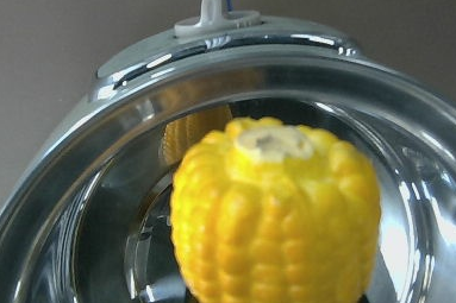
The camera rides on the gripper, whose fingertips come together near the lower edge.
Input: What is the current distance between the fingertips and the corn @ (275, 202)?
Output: Estimated at 0.059 m.
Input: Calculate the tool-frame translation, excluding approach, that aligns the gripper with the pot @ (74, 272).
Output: Aligning the claw with the pot @ (74, 272) in the tool frame takes 0.088 m to the left and 0.039 m down.
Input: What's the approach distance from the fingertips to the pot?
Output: I'd say 0.110 m.
